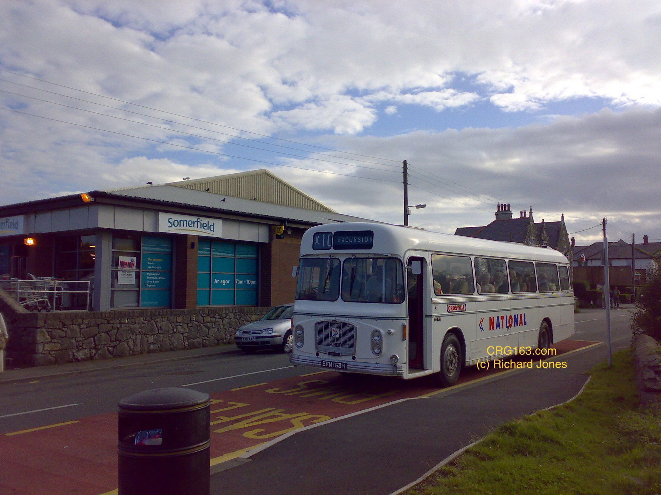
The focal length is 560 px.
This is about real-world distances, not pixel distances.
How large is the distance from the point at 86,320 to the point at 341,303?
9.63 metres

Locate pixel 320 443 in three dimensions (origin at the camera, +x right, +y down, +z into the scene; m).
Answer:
(-0.11, 2.29, 6.53)

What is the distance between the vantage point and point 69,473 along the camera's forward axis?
5.85 m

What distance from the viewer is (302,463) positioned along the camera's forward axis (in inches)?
229

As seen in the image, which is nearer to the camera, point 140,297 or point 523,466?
point 523,466

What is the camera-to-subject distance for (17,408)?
9.78 meters

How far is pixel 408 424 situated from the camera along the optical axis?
7.30 metres

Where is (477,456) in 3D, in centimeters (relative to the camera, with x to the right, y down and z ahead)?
(145, 207, 552)

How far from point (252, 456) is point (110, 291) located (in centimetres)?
1424

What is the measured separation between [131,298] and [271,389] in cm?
1076

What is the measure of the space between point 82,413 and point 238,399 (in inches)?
98.2

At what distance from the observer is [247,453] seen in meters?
6.26

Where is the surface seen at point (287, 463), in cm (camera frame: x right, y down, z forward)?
(-45, 227, 586)

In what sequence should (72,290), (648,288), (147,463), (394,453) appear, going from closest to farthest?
(147,463) < (394,453) < (648,288) < (72,290)

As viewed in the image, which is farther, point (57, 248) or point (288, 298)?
point (288, 298)

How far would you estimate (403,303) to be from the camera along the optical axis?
9719mm

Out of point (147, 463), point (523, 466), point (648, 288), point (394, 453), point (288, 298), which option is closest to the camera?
point (147, 463)

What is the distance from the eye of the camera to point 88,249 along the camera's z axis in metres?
20.1

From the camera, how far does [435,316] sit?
34.0 ft

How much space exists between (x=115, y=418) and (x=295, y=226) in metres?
17.2

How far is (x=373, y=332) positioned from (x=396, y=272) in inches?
45.3

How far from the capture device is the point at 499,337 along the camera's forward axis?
1288 centimetres

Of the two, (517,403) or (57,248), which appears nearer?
(517,403)
